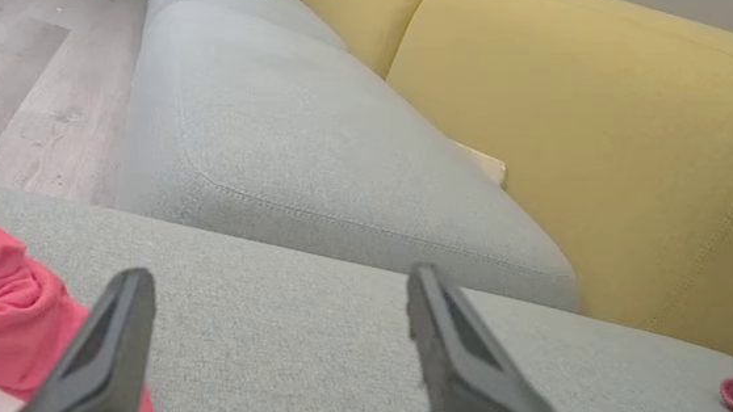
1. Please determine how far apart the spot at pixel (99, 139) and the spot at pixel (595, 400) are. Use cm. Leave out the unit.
129.8
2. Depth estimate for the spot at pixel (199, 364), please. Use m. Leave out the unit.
0.310
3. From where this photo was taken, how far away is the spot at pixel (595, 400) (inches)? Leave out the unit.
17.7
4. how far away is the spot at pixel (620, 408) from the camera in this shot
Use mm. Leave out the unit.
455
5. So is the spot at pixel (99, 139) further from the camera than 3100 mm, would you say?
no
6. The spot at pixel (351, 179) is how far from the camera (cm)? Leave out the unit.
75.8
